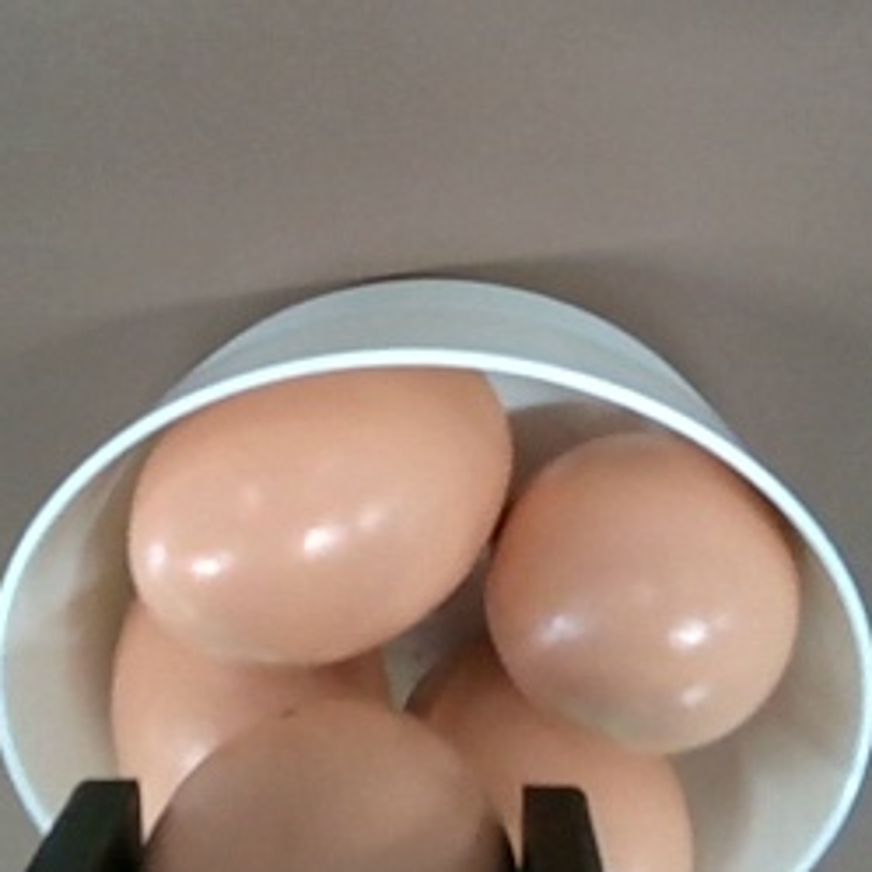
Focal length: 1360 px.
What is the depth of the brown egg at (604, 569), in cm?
17.8
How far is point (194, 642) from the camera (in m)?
0.176
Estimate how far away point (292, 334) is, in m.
0.182
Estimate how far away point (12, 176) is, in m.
0.196
